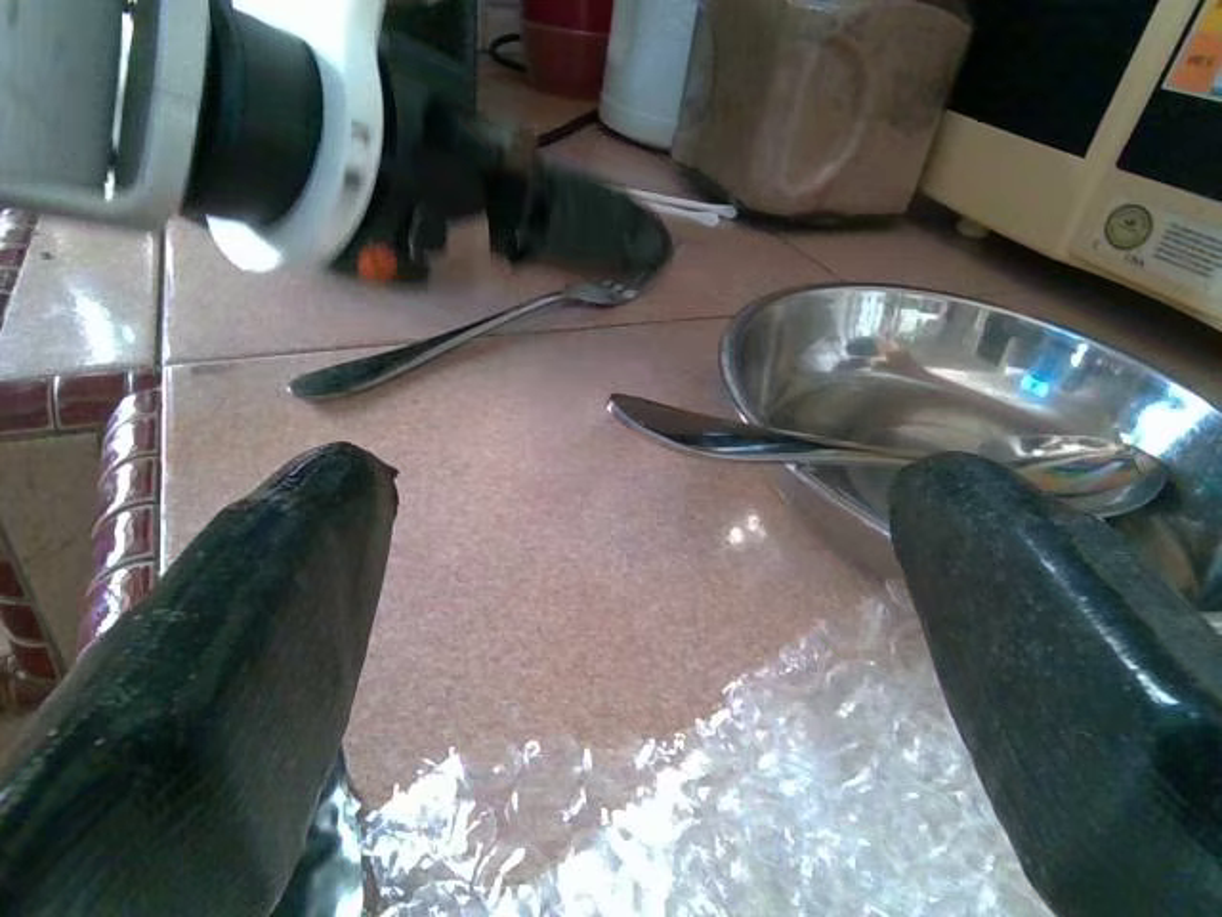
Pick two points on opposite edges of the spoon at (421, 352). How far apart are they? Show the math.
True size ≈ 12.8 cm
Edges: (295, 395), (646, 277)
Apparent size = √((646 - 295)² + (395 - 277)²) = 370 px
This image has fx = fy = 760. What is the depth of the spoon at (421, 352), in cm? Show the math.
Distance from the camera = focal length · true size / apparent size = 760 · 12.8 / 370 = 26.3 cm
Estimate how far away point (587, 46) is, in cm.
57.2
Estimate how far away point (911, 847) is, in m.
0.126
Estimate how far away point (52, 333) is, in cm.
25.1
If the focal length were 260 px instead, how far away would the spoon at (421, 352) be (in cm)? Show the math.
Distance from the camera = focal length · true size / apparent size = 260 · 12.8 / 370 = 9.0 cm
